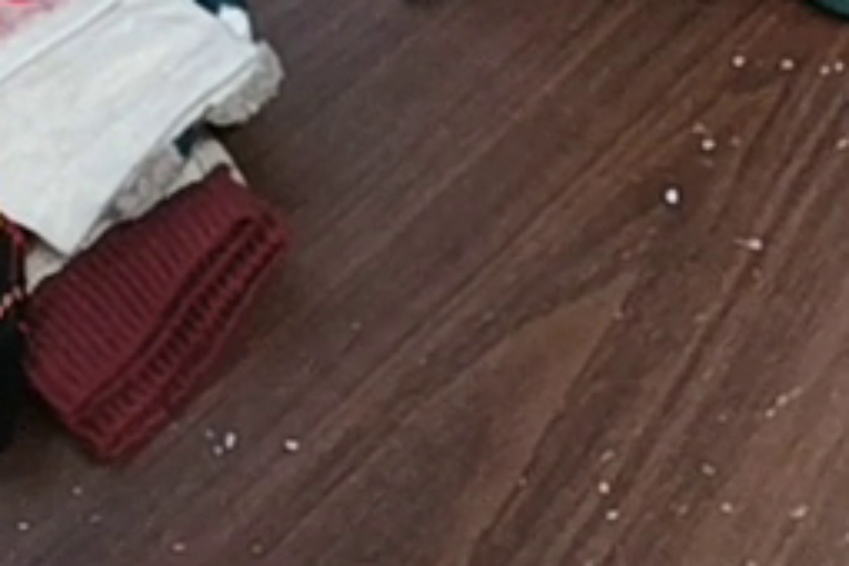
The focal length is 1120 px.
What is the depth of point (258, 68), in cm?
28.8
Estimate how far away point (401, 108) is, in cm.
31.9
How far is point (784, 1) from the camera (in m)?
0.341
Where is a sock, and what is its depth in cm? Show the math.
Position in the image: (134, 327)
Edge pixels: (49, 409), (259, 199)
Apparent span = √((259 - 49)² + (409 - 199)²) = 297 px
Physical span ≈ 7.1 cm
Distance = focal length · physical span / apparent span = 1120 · 7.1 / 297 = 26.8 cm
